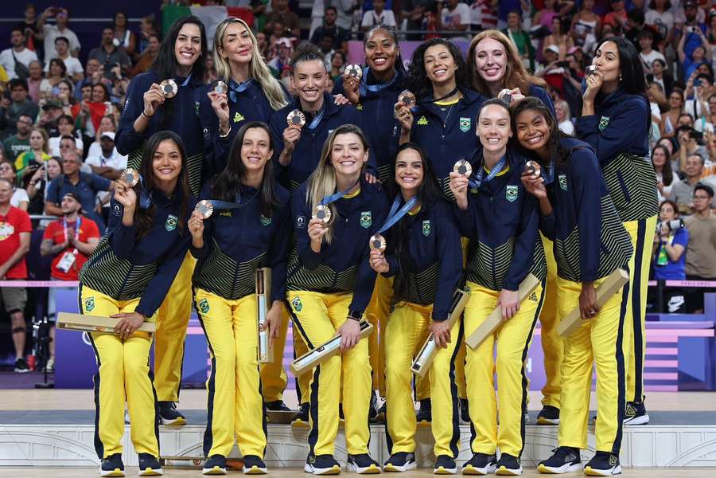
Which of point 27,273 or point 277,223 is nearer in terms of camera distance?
point 277,223

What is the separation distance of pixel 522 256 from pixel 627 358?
0.84 meters

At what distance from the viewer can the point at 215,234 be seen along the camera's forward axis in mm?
6109

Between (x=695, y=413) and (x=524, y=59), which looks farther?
(x=524, y=59)

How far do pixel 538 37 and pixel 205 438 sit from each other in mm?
10727

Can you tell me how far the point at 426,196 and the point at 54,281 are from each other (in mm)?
4871

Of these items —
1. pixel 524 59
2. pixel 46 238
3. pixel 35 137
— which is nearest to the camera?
pixel 46 238

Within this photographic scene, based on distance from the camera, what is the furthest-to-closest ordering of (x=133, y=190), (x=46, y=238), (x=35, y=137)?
1. (x=35, y=137)
2. (x=46, y=238)
3. (x=133, y=190)

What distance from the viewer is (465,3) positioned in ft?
51.5

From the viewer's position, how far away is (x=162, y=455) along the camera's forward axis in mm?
6254

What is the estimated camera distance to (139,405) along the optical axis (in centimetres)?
588

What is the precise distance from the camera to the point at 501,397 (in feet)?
19.4

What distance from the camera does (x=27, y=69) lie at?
14.8m

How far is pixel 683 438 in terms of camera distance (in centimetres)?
619

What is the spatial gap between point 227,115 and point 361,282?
123 cm

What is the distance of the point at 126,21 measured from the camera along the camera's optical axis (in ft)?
52.0

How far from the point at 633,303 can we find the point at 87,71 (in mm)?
10430

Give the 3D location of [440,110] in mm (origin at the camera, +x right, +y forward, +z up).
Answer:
(473, 6309, 738)

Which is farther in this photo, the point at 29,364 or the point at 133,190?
the point at 29,364

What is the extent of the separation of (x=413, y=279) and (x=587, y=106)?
56.8 inches

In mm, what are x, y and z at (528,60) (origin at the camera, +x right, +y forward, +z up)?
(2322, 14938, 2430)

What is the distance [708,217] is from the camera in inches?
420

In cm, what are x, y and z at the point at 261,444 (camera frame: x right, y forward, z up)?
(-53, 598, -112)
